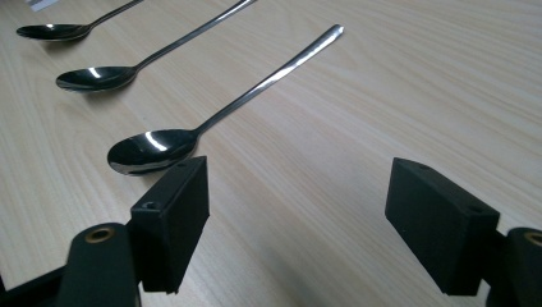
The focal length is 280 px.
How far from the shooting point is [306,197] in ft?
0.49

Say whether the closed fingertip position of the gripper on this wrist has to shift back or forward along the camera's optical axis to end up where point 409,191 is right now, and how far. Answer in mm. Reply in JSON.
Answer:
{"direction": "back", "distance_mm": 27}

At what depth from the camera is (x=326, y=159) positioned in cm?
16.0

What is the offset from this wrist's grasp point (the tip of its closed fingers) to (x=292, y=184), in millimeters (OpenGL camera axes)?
(3, -11, -42)

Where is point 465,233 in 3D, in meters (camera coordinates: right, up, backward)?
(0.046, -0.019, -0.065)

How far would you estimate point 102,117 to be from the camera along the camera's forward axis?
0.648 feet

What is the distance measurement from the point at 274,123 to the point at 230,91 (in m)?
0.04

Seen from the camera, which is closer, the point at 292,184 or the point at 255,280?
the point at 255,280

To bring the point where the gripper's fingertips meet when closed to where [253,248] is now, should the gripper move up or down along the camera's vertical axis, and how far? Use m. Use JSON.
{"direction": "down", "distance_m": 0.042}

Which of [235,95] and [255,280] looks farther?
[235,95]

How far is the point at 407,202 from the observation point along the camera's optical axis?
0.09 meters

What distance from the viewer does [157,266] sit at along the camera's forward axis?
69 mm

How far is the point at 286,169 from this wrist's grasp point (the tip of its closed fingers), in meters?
0.05

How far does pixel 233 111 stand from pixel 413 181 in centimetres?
12.8

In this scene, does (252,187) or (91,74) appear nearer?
(252,187)

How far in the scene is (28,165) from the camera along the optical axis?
0.18 meters

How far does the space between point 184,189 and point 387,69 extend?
6.56 inches

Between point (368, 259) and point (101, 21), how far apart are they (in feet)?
0.97

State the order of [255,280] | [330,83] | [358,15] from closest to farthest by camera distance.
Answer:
[255,280] < [330,83] < [358,15]

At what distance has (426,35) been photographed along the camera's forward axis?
0.20 metres

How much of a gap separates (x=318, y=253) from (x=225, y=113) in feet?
0.35

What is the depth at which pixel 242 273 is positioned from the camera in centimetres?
13.5

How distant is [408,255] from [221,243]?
3.58 inches

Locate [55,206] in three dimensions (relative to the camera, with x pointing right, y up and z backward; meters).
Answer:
(-0.129, -0.032, -0.165)

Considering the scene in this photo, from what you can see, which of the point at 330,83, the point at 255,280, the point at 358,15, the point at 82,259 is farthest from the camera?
the point at 358,15

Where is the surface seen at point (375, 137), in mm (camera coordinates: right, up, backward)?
(62, 9, -164)

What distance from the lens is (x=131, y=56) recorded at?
227mm
